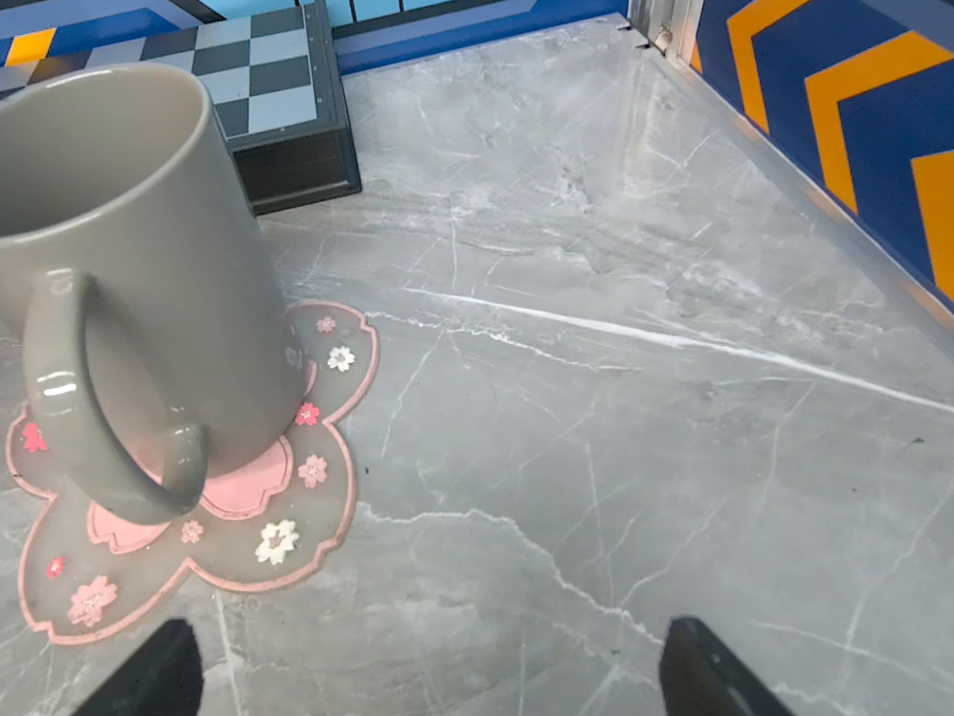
**What depth would a depth sensor at the camera report for the checkerboard at pixel 253,62? Answer in cm. A rough figure will do. Leave out the unit.**
36

**Teleop check — nudging the hand 5cm forward, would it still be short of the pink flower coaster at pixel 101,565? Yes or no?**
Yes

**For a straight-on approach to the checkerboard at pixel 253,62, what lateral and vertical repositioning does the gripper need first? Answer in cm. A rough figure will do. Leave out the unit. Positive means right and down.**
[-10, -5]

**Before approaching the grey cup at pixel 177,329, how far must I move horizontally and vertically to be lined up? Answer in cm. A rough figure will do. Leave out the unit. Use signs: + is right and down.**
[-7, -1]

**The pink flower coaster, left of the hand or right of it?**
left

**Forward gap along the tool axis between gripper tips and the grey cup at pixel 177,329? Answer in cm. A rough figure will do. Leave out the unit.**
9

